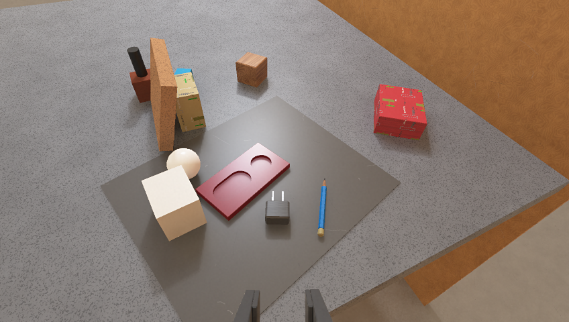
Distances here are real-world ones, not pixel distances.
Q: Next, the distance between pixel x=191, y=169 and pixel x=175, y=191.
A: 56 mm
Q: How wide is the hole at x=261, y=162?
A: 30 mm
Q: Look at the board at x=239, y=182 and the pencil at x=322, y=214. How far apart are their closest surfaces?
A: 53 mm
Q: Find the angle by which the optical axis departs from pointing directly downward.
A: 42°
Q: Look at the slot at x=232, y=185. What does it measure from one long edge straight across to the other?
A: 32 mm
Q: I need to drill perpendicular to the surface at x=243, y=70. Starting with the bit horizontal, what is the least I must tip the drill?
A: 0°
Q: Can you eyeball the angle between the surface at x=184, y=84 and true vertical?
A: 90°
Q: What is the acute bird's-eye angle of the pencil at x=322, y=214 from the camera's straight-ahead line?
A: 6°
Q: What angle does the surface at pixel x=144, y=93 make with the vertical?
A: 0°
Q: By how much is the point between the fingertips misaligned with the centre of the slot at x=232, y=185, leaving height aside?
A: 206 mm
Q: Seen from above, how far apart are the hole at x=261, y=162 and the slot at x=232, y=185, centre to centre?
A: 54 mm
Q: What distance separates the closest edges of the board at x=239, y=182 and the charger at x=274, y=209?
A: 16 mm
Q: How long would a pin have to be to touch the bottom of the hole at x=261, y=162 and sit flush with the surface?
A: 5 mm
